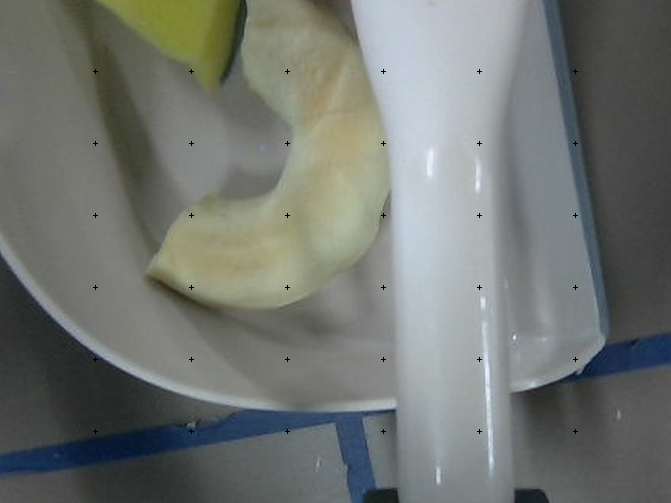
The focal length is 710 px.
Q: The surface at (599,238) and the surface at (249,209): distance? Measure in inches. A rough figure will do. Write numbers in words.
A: four inches
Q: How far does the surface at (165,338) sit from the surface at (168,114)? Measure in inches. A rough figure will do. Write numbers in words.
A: three inches
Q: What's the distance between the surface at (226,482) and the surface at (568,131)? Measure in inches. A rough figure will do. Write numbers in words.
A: seven inches
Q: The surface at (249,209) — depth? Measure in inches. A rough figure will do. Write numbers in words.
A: nine inches
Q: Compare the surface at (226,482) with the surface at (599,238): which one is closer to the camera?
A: the surface at (599,238)
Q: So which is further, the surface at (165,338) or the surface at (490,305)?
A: the surface at (165,338)
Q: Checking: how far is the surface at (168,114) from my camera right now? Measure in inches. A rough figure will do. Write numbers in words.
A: ten inches
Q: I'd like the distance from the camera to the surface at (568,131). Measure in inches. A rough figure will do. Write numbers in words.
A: nine inches
